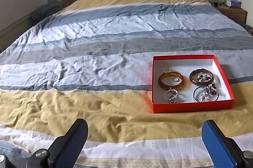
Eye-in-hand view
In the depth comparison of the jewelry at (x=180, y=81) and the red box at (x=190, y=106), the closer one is the red box.
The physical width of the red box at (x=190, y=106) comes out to 0.220 m.
